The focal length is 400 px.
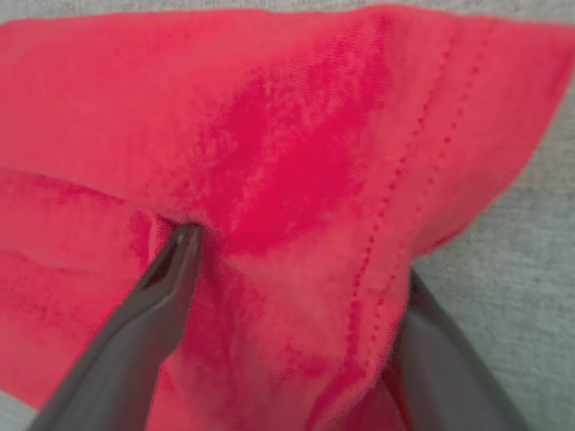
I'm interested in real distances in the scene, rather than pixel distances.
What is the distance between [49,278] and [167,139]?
0.076 metres

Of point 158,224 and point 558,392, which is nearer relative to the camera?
point 558,392

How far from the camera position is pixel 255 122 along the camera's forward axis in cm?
9.0

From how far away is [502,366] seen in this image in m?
0.084

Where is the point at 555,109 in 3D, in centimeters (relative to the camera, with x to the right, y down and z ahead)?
(5.0, -2.0, 7.6)

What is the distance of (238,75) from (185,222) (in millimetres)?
39

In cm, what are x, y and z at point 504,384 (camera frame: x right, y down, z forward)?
(4.4, 3.4, 8.4)

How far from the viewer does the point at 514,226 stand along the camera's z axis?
8.0 centimetres

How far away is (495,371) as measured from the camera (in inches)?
3.33

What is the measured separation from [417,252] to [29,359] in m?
0.138

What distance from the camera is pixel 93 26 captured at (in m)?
0.112

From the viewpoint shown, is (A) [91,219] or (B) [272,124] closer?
(B) [272,124]

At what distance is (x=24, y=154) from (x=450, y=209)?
121mm

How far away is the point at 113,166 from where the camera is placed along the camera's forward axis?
104 mm

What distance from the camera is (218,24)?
97 mm

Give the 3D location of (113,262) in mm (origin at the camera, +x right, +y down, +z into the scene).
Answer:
(-51, 14, 115)

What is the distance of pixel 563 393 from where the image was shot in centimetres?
8.0

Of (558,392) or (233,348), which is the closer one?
(558,392)

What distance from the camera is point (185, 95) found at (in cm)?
9.5

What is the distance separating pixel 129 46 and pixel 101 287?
73mm
